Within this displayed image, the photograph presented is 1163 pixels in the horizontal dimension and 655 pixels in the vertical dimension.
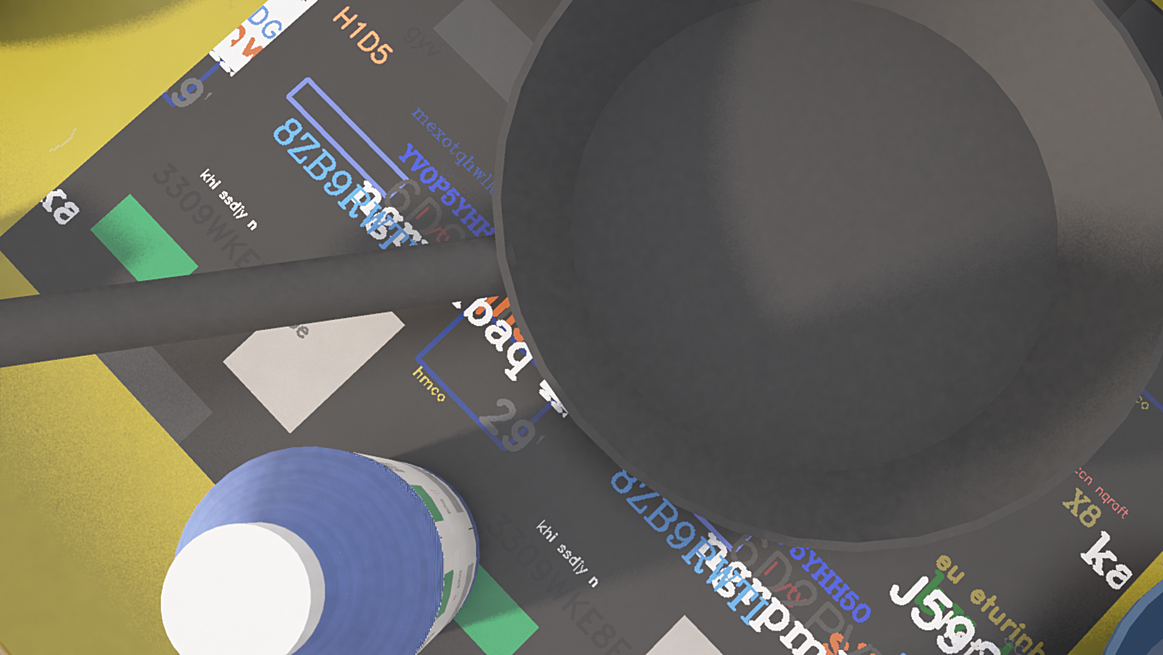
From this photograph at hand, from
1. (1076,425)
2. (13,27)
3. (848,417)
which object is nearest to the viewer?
(1076,425)

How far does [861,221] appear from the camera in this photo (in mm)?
416

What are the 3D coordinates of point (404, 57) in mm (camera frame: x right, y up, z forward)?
(-70, 106, 429)

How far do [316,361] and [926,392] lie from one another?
22.9 centimetres

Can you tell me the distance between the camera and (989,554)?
40.1 centimetres

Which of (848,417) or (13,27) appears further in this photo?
(13,27)

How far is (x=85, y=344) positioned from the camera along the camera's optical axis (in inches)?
13.60

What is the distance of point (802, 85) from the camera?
42.4cm

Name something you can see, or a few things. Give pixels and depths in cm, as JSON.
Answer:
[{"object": "bottle", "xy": [325, 561], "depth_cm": 24.2}]

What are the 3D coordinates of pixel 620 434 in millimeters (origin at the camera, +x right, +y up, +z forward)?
(13, -36, 372)

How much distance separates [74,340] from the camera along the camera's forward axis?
0.34 metres

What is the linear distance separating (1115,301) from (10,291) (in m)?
0.41

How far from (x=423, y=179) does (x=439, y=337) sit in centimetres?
6.2

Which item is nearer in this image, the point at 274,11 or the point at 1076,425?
the point at 1076,425

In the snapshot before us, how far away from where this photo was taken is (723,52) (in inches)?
16.77

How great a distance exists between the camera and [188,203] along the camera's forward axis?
0.42 m

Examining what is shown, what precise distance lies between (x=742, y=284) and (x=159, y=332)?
207mm

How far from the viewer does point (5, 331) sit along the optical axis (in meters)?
0.34
